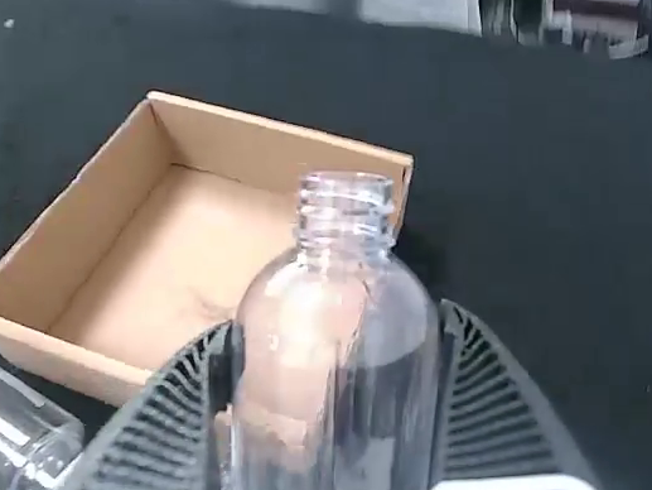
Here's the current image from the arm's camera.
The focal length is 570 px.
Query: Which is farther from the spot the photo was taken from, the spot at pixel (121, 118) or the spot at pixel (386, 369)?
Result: The spot at pixel (121, 118)
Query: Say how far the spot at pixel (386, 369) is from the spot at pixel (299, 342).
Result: 1.7 centimeters
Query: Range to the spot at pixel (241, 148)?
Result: 31.9 centimeters
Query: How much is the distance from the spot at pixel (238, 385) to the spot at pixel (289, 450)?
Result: 1.6 centimeters
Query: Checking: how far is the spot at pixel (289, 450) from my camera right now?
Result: 11.1 centimeters
